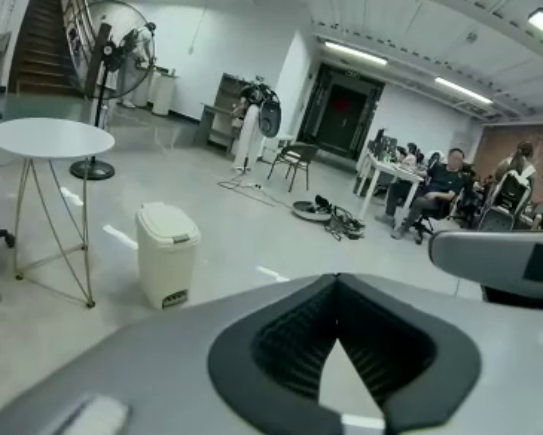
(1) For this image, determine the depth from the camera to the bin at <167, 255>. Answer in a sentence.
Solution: The bin at <167, 255> appears at a camera distance of 90.2 cm.
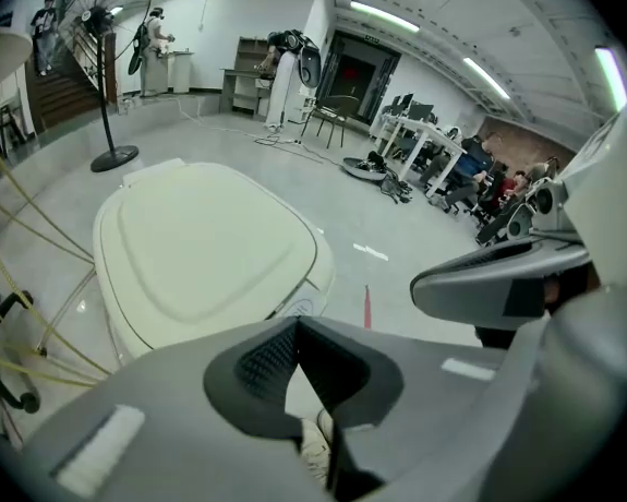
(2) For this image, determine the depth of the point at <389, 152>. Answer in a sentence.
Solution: The point at <389, 152> appears at a camera distance of 281.4 cm.
